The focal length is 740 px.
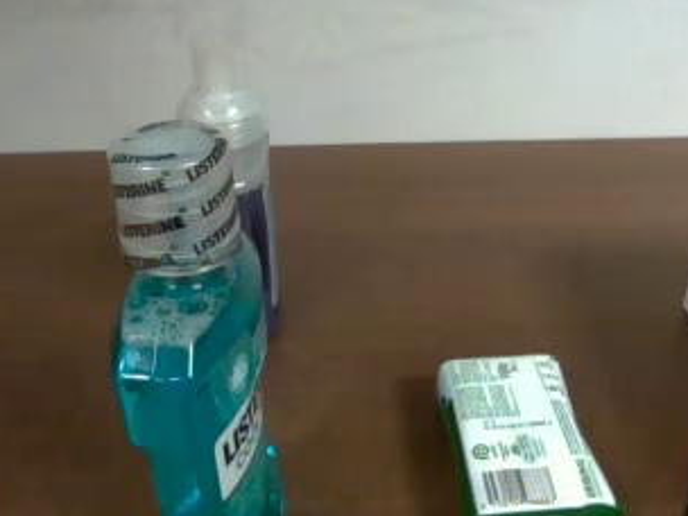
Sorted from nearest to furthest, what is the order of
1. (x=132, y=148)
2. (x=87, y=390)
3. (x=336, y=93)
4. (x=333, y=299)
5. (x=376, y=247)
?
1. (x=132, y=148)
2. (x=87, y=390)
3. (x=333, y=299)
4. (x=376, y=247)
5. (x=336, y=93)

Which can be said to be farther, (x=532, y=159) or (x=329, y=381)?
(x=532, y=159)

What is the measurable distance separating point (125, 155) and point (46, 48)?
456 millimetres

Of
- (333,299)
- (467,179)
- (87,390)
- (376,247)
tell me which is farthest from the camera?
(467,179)

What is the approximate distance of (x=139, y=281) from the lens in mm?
197

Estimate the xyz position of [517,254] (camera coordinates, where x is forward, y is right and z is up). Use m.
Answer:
(0.471, 0.111, 0.002)

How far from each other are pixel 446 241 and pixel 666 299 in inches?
5.45

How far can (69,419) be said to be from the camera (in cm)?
34.9

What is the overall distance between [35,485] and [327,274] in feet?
0.669

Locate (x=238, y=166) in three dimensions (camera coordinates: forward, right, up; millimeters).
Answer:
(361, -52, 45)

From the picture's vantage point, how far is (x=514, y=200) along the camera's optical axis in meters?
0.533

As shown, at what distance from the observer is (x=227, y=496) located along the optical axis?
0.225 meters

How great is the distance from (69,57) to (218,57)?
0.392ft

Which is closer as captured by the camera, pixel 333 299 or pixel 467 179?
pixel 333 299

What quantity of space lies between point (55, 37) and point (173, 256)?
0.457 metres

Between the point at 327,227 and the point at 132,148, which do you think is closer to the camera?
the point at 132,148

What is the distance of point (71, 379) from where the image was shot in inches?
14.72

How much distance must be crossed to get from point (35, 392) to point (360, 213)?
9.70 inches

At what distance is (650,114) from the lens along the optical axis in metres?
0.622

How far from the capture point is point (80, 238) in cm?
49.6

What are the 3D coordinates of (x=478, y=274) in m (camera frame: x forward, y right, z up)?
(0.451, 0.082, -0.010)

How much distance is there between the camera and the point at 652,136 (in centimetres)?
63.2

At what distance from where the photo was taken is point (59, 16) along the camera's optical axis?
564 millimetres
